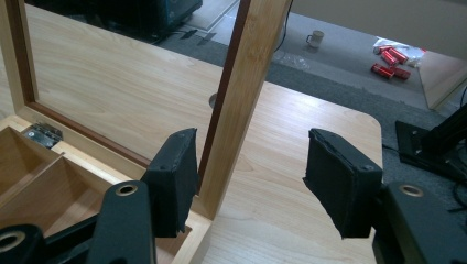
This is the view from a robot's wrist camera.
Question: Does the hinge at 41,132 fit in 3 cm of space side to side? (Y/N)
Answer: Y

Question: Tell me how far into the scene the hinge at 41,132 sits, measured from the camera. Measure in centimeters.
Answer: 22.9 cm

